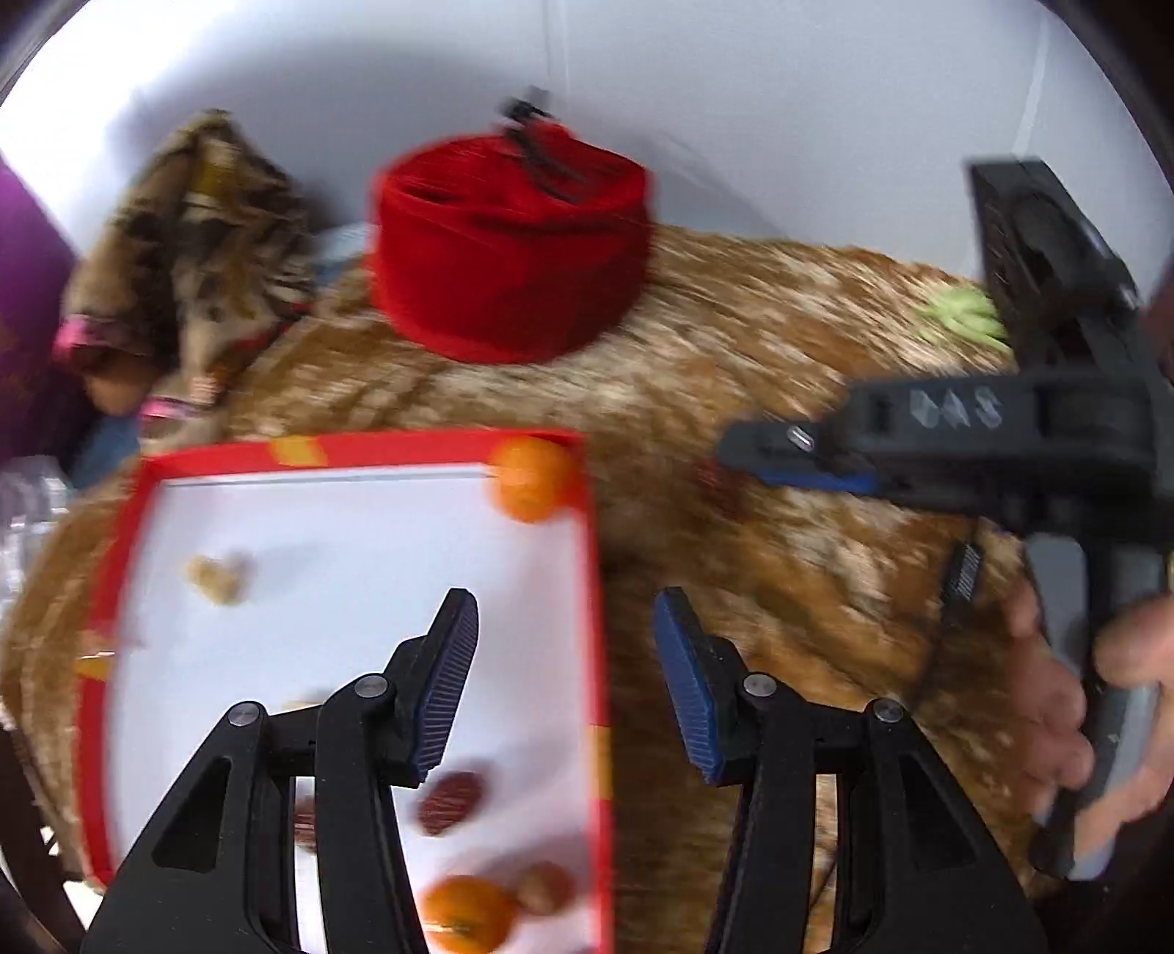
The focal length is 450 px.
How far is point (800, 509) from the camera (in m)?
0.193
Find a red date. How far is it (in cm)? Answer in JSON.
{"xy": [452, 793], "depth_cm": 13.0}
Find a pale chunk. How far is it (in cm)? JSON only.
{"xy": [217, 577], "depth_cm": 16.2}
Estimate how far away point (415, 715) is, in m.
0.069
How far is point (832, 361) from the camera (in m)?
0.229
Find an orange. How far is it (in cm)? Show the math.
Pixel: (530, 478)
Endpoints: (488, 467), (570, 492)
Span in pixels = √((570 - 488)² + (492 - 467)²) = 86 px
Physical span ≈ 3.4 cm
Distance = focal length · physical span / span in pixels = 450 · 3.4 / 86 = 17.8 cm
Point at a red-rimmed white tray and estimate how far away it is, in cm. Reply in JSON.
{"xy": [538, 599], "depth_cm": 17.3}
